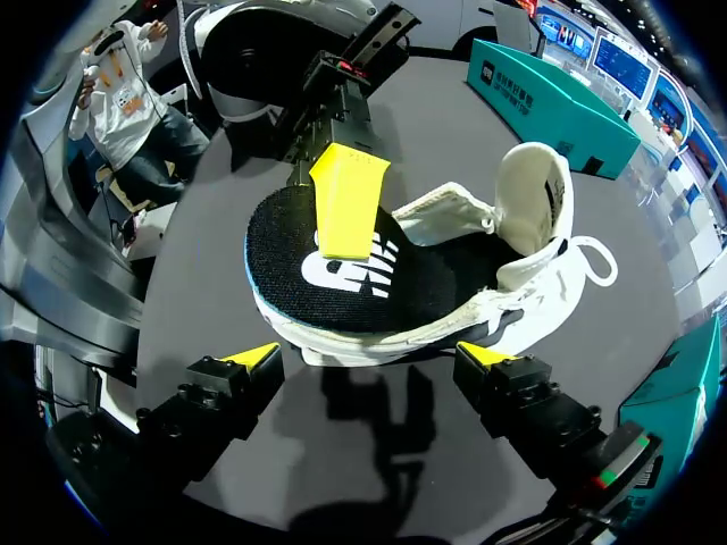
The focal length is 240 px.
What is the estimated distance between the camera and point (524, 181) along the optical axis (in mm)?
96

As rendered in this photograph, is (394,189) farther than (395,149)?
No

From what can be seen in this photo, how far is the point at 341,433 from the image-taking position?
0.541 feet

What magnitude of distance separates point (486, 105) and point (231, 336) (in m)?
0.625

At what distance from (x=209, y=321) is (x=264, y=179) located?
20.4cm

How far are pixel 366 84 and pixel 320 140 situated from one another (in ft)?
0.152

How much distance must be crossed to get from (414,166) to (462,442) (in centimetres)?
32.2

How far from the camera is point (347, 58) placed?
0.090 meters

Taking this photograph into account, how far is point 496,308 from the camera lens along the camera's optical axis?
0.104 m

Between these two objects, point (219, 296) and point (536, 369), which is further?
point (219, 296)

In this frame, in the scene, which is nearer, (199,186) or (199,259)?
(199,259)

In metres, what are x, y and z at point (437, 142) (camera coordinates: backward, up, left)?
(-0.328, 0.185, -0.111)

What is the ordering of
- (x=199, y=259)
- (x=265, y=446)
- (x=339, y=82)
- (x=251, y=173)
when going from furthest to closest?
(x=251, y=173), (x=199, y=259), (x=265, y=446), (x=339, y=82)

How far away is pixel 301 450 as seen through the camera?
0.156m

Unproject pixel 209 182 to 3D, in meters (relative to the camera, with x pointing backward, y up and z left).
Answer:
(-0.318, 0.131, 0.256)

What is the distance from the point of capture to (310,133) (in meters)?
0.115

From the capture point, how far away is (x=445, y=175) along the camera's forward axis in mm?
292

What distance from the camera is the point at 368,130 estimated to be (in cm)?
8.8

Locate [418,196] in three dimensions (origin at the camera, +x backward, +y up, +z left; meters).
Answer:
(-0.275, 0.078, -0.063)

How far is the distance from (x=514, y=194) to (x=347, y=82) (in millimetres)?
102

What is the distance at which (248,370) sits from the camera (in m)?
0.075

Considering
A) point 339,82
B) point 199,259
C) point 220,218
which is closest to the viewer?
point 339,82
